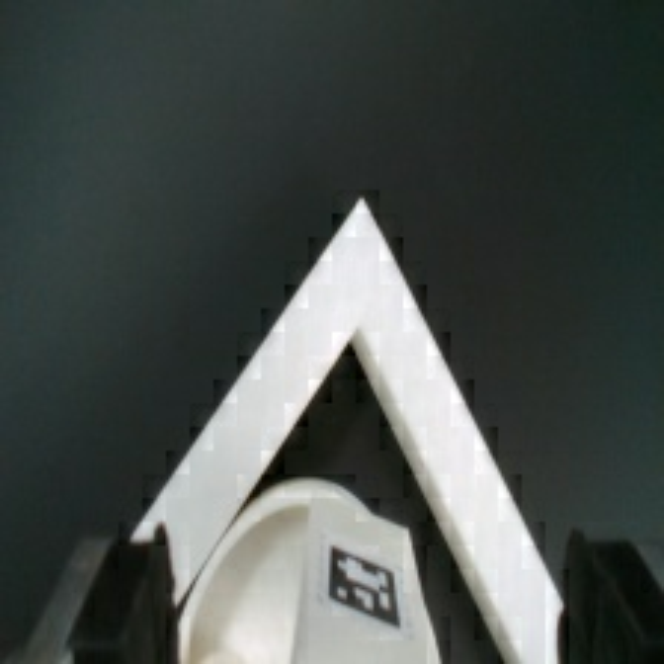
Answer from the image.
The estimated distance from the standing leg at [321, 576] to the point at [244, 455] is two inches.
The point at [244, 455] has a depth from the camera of seven inches.
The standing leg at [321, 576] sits five inches from the camera.
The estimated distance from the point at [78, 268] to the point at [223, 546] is four inches.
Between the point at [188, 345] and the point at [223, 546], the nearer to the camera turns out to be the point at [223, 546].
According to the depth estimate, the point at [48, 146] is eight inches from the camera.
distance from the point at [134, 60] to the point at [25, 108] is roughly two inches
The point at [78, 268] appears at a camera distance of eight inches.
